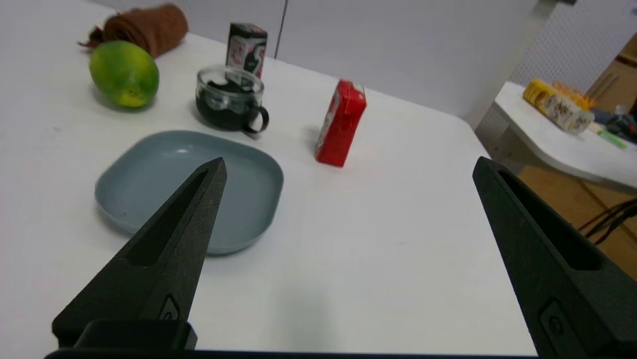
Input: Estimate how far from the lens the towel located at [145, 27] is. Give it in inches.
Output: 16.8
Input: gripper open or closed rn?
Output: open
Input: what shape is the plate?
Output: square with rounded corners
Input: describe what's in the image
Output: A gripper's two black fingers frame a white table with a gray-blue plate, a green fruit, a brown rolled cloth, a glass cup with dark contents and two small cartons, with another white surface holding some items at the right.
